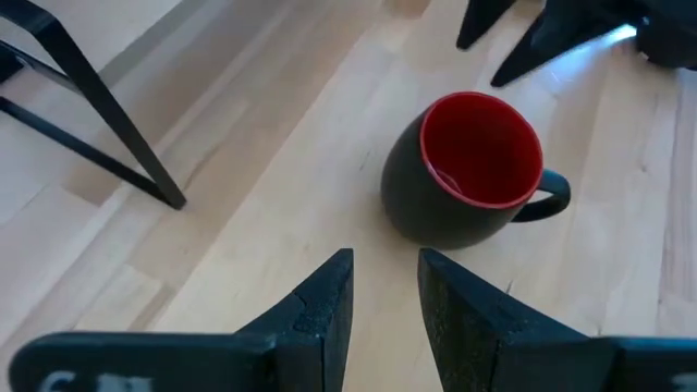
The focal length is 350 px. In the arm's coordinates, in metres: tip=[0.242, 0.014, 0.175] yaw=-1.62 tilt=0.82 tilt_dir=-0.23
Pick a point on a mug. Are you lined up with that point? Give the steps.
Mug: at (465, 173)
Where the gripper would land if lowered straight down: (320, 328)
Gap right in the picture ≈ 0.113 m
Gap up in the picture ≈ 0.121 m
Picture right, in the arm's axes = (cos(yaw), sin(yaw)) = (cos(-1.62), sin(-1.62)) = (-0.049, -0.999)
Picture up, in the arm's axes = (-sin(yaw), cos(yaw)) = (0.999, -0.049)
Move = gap right × picture right + gap up × picture up = 0.113 × (-0.049, -0.999) + 0.121 × (0.999, -0.049) = (0.115, -0.119) m
New position = tip + move = (0.242, 0.014) + (0.115, -0.119) = (0.357, -0.105) m
Length of the move = √(0.115² + (-0.119)²) = 0.165 m
Lined up (within 0.02 m)? 0.165 ≥ 0.02, so no
